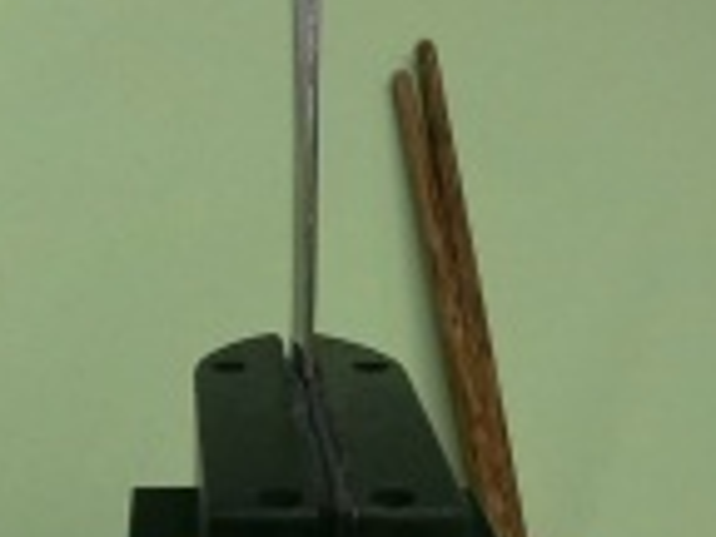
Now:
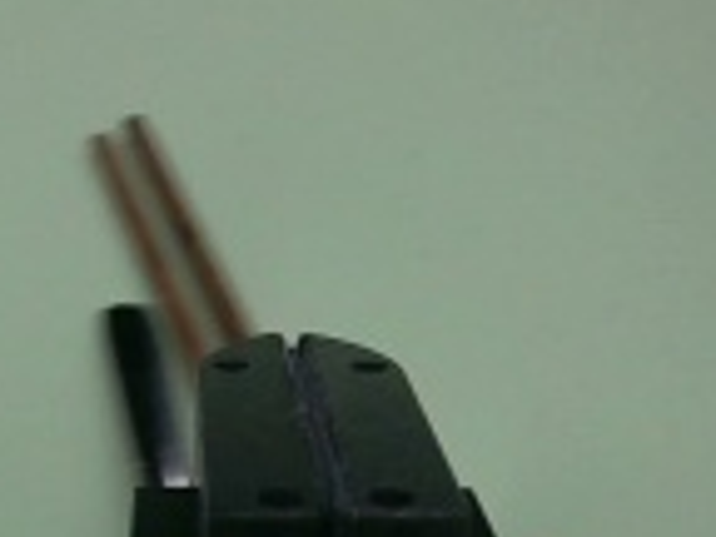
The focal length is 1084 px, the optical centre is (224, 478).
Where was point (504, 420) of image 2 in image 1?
[608, 347]
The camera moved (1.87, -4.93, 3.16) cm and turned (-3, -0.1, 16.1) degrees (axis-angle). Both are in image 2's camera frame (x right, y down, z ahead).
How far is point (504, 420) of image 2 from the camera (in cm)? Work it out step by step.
Same point in image 1: (608, 347)
Lens distortion: small
Without the rotation = (608, 347) rotated by (3, 0.1, -16.1) degrees = (554, 186)
Parallax in y = 186 − 420 = -234 px
Pixels from centre = 186 − 478 = -292 px
Depth = (focal length × move down − pixels from centre × move ahead) ÷ parallax = (1084 × (-4.93) − (-292) × 3.16) ÷ (-234) = (-5344.12 − (-922.72)) ÷ (-234) = -4421.4 ÷ (-234) = 18.9 cm
